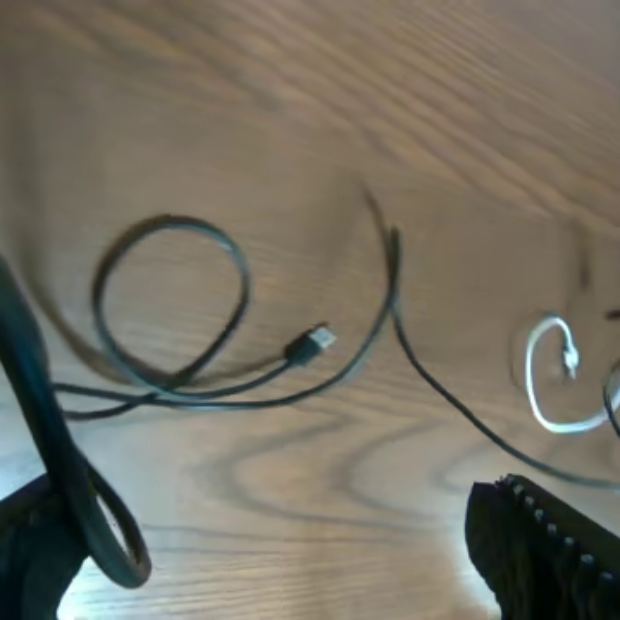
Estimate the straight-line distance from the gripper tips to the plug at pixel <317, 338>. In inches, please. -> About 10.7 in
